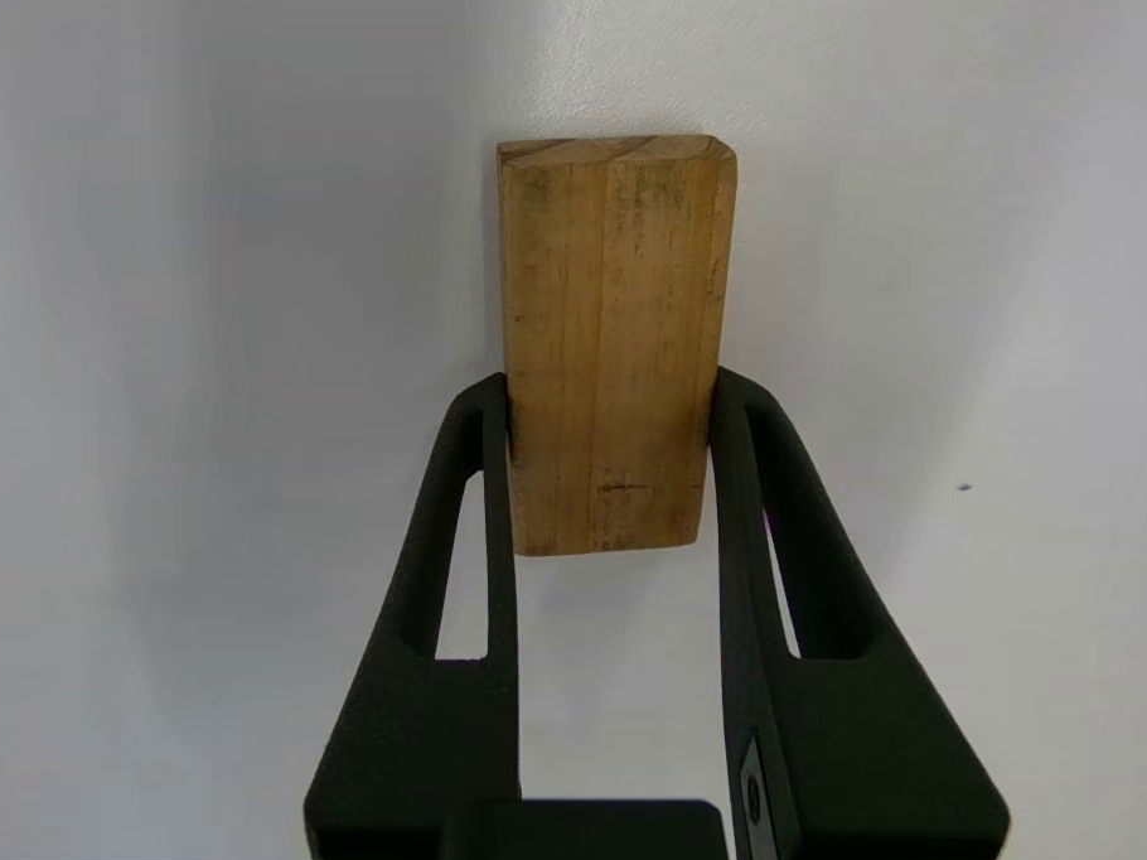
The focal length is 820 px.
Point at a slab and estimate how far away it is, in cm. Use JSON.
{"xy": [610, 343], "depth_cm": 14.1}
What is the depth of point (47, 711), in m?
0.20
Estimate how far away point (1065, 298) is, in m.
0.15
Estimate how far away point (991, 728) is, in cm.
21.3
